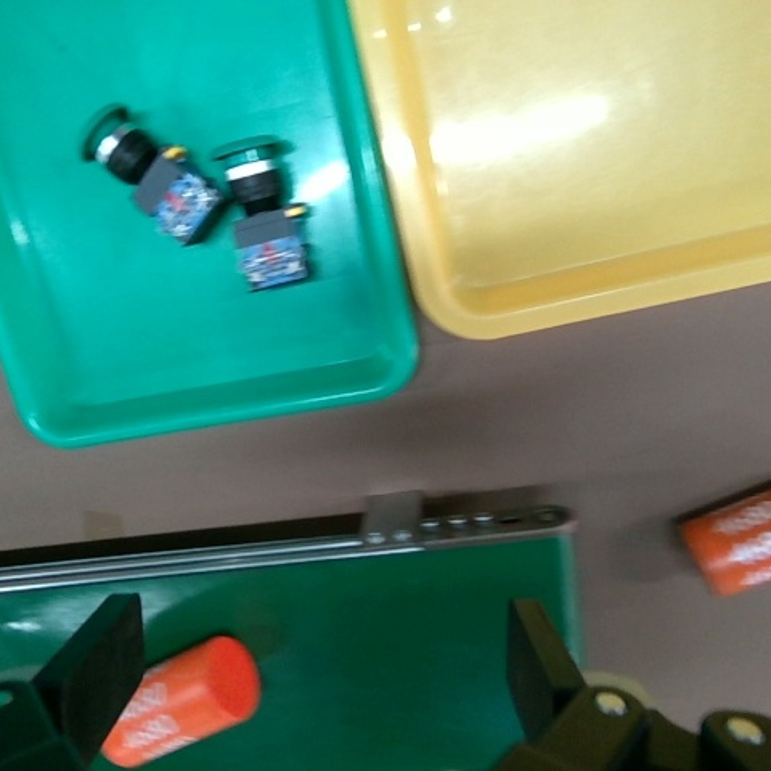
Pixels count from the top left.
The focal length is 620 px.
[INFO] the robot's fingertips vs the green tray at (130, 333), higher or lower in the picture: lower
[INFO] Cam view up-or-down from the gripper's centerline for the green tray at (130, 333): up
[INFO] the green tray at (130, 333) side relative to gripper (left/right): left
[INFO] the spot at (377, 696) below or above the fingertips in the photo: below
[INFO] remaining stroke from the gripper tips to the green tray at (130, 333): 23.7 cm
